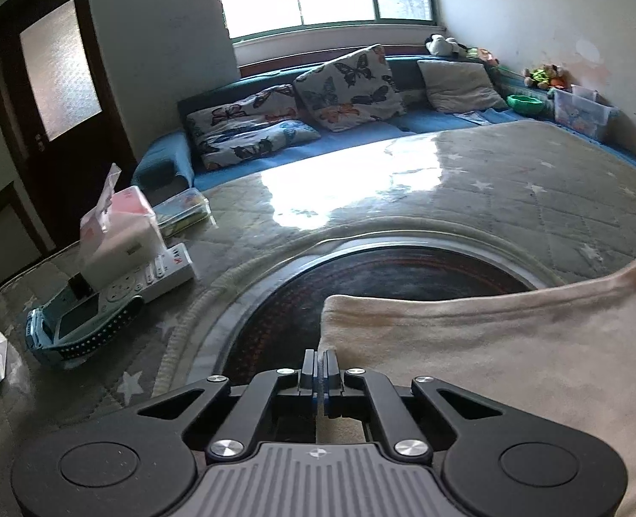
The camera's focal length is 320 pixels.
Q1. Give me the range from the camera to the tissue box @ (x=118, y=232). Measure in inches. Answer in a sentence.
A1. From the lens, the tissue box @ (x=118, y=232) is about 10in away.

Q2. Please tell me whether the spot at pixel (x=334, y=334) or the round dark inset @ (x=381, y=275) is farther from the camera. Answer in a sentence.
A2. Of the spot at pixel (x=334, y=334) and the round dark inset @ (x=381, y=275), the camera is farther from the round dark inset @ (x=381, y=275).

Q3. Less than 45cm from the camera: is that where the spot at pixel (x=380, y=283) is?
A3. yes

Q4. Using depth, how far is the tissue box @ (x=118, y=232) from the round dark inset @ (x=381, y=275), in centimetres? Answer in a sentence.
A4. Measured in 3D, the distance from the tissue box @ (x=118, y=232) to the round dark inset @ (x=381, y=275) is 24cm.

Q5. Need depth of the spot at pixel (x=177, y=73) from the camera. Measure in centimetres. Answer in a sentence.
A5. The depth of the spot at pixel (x=177, y=73) is 153cm.

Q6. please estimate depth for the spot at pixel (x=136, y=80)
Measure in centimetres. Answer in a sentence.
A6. Along the camera's viewing axis, the spot at pixel (x=136, y=80) is 145cm out.

